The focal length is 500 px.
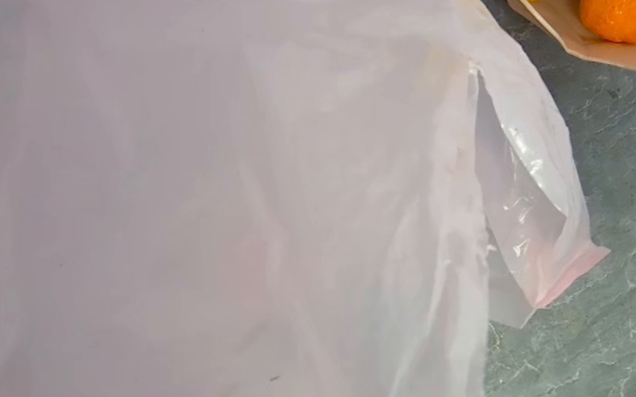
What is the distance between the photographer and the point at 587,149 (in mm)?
402

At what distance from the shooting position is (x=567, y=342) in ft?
1.193

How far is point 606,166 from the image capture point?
407 mm

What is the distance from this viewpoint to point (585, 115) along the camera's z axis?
1.336ft

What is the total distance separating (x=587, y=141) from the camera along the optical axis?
15.90 inches

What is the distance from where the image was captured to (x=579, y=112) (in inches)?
15.99
